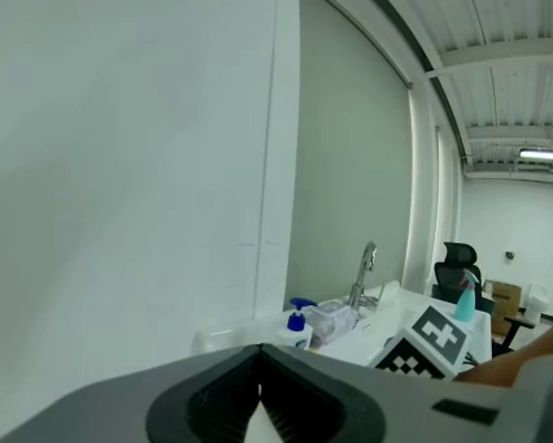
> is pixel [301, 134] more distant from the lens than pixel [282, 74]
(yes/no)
Yes
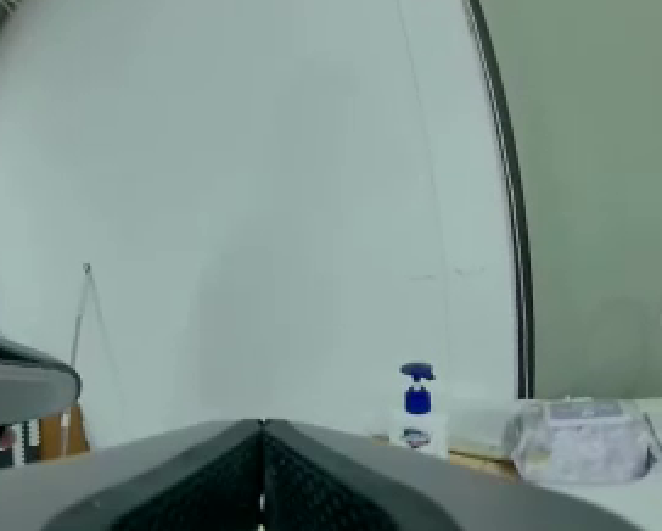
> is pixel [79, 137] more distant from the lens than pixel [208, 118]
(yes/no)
Yes
